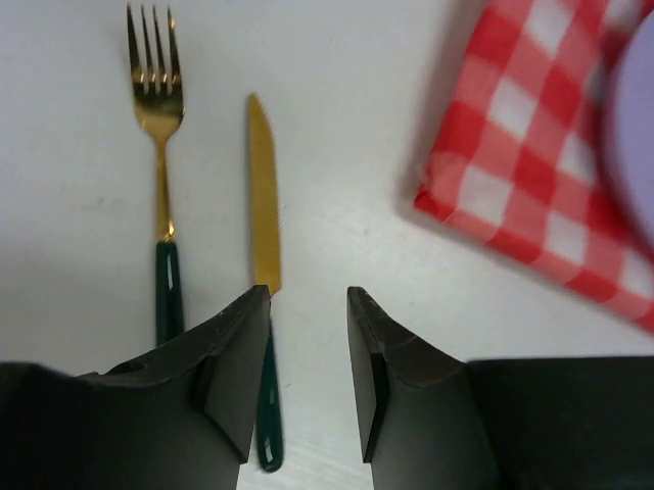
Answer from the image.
Query: Knock the fork at pixel (158, 153) into the knife at pixel (264, 204): which way does the knife at pixel (264, 204) go on camera, left or right?
Result: right
Query: One statement says the fork at pixel (158, 153) is right of the image centre; another says it is left. Which should be accepted, the first or the second?
Result: the second
